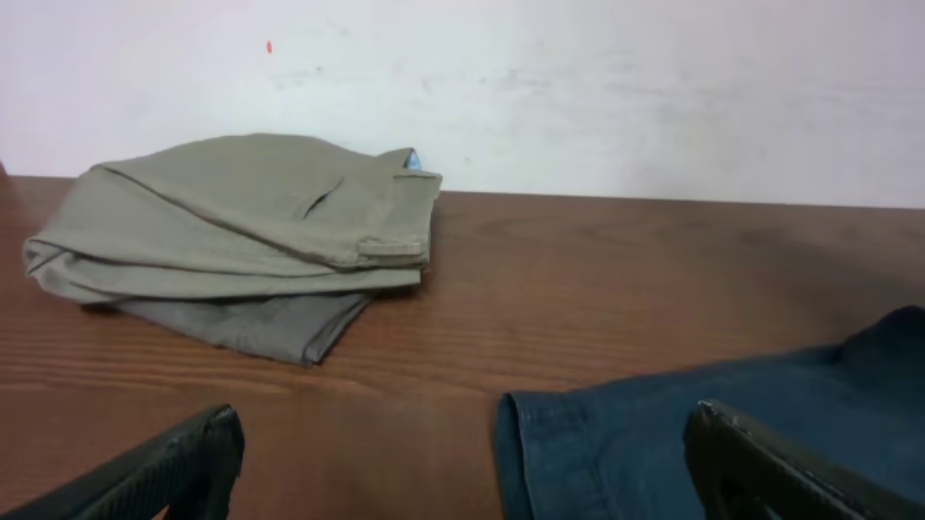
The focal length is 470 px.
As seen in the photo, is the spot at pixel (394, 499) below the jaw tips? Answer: Yes
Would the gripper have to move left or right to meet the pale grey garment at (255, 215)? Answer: Left
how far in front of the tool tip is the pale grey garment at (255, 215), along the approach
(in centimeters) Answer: Approximately 29.1 centimeters
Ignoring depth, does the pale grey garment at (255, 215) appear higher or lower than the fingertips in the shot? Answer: Higher
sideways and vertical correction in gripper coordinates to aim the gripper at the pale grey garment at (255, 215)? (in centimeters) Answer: 17.3 centimeters left / 6.4 centimeters down
